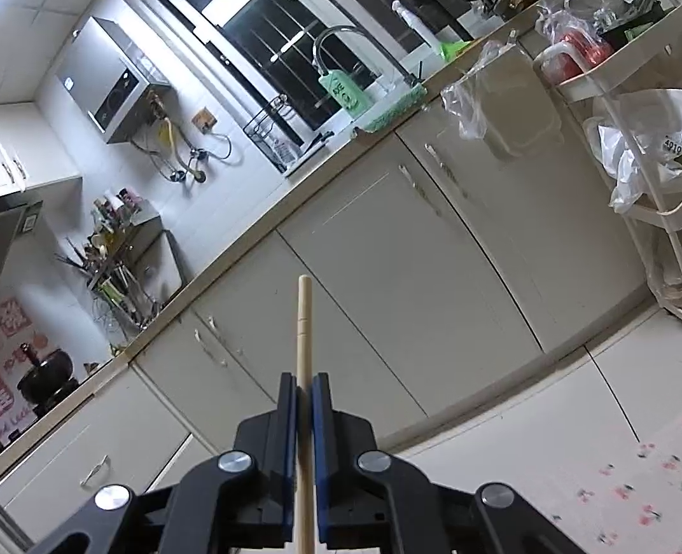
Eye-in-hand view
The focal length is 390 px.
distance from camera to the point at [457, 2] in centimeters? 120
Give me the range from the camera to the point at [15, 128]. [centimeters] 137
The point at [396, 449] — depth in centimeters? 112
